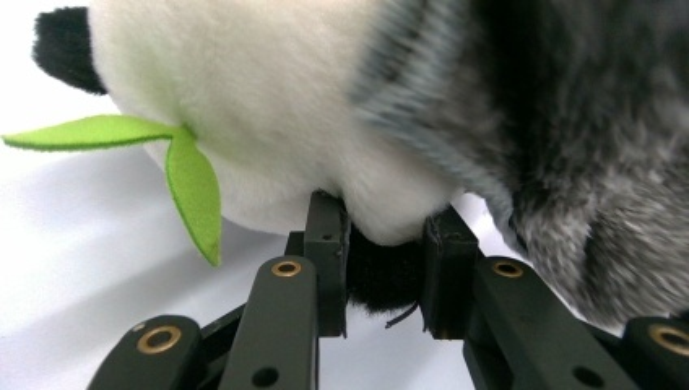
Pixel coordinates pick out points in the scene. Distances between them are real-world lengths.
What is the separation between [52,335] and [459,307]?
133 millimetres

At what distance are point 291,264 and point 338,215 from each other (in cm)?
2.0

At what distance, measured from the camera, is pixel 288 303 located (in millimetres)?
60

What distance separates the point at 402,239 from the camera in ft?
0.300

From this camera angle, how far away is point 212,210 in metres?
0.097

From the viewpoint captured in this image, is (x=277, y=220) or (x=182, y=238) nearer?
(x=277, y=220)

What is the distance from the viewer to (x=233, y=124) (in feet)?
0.292

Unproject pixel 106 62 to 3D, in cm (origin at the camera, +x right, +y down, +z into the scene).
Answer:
(-6.3, -3.5, 9.2)

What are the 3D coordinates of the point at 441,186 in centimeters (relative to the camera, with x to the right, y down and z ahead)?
(2.4, -0.2, 8.7)

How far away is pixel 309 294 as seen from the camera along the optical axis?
0.062 meters

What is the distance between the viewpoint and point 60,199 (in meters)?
0.141

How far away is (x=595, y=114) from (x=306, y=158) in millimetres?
66

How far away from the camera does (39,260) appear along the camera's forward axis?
12.8 cm

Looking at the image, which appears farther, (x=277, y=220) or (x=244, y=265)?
(x=244, y=265)

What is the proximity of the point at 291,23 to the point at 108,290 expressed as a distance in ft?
0.405

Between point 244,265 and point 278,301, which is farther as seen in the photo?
point 244,265

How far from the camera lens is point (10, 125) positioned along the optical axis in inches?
5.73

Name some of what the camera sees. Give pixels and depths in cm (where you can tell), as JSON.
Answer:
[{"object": "black plush limb", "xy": [382, 275]}, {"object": "green felt leaf", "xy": [190, 190], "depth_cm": 9.2}]
